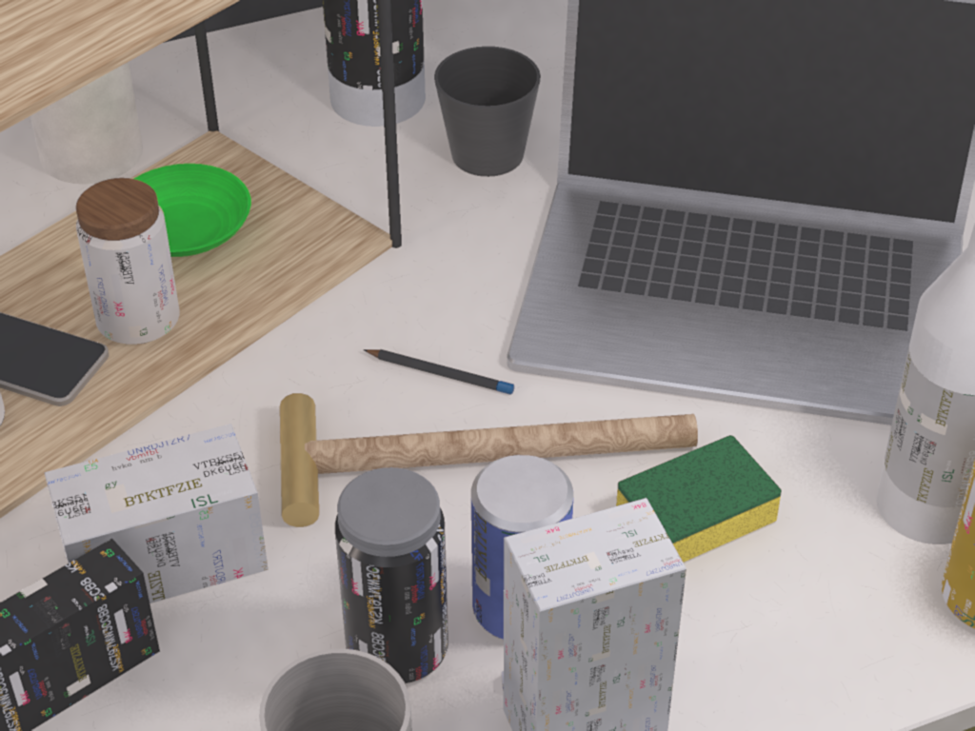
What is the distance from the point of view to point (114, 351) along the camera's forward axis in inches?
55.62

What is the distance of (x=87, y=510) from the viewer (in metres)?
1.195

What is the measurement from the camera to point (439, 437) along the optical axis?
1320mm

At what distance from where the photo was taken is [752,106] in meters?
1.481

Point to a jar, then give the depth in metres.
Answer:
(393,570), 1.105 metres

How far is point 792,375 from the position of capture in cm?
138.5

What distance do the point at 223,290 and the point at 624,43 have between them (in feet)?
1.259

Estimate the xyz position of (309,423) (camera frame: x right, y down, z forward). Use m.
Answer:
(-0.131, 0.043, 1.335)

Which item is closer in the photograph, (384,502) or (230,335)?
(384,502)

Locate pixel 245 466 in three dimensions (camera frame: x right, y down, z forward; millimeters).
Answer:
(-164, 69, 1223)

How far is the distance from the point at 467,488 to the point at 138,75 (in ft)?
1.995

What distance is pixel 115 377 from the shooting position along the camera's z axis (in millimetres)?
1392

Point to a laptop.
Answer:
(752,198)

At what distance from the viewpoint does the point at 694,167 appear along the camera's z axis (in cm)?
152.2

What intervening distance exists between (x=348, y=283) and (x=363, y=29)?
238 mm

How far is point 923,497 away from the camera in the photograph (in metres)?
1.250

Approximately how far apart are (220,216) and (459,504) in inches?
14.80

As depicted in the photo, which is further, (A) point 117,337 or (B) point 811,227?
(B) point 811,227
